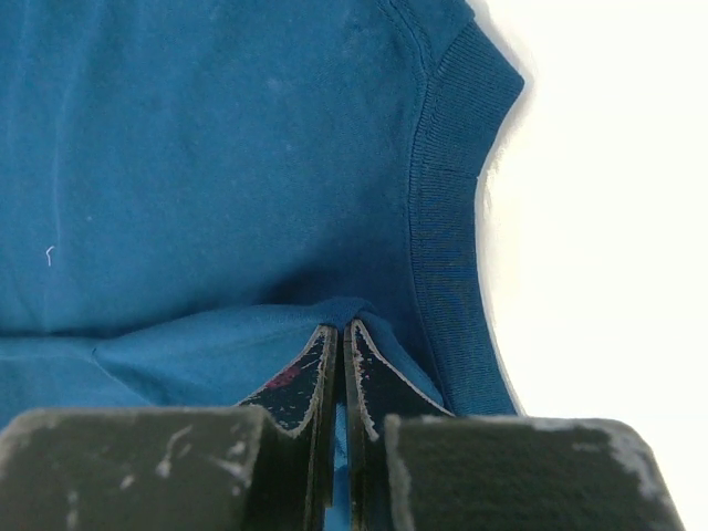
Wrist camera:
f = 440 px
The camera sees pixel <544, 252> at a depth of 14.0cm.
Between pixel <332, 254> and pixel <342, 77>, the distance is 6.7cm.
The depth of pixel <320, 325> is 13.3cm.
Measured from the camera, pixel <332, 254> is 17.7cm away.
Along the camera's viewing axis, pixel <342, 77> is 15.2cm out.
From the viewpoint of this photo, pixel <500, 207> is 14.2cm away.
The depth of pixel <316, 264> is 18.2cm.
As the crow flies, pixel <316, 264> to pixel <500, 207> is 7.7cm.
